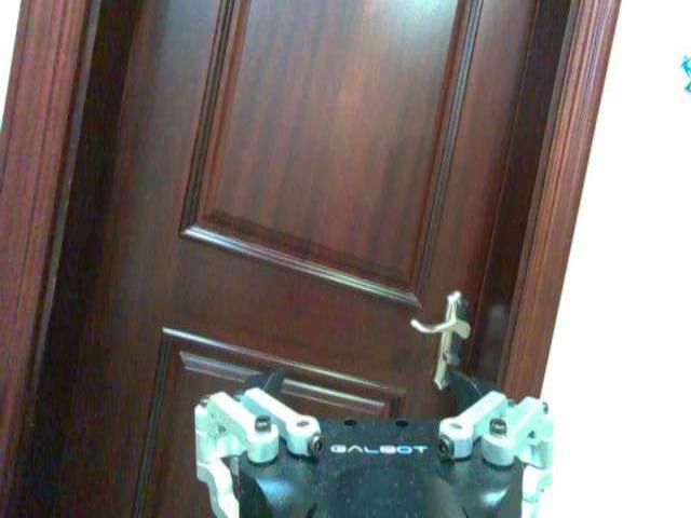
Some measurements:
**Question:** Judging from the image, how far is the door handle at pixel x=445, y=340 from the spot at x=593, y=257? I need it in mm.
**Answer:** 302 millimetres

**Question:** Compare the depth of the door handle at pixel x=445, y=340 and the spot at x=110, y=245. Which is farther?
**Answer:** The door handle at pixel x=445, y=340

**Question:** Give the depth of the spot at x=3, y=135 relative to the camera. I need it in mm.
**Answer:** 483 millimetres

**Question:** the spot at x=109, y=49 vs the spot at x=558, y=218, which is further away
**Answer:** The spot at x=558, y=218

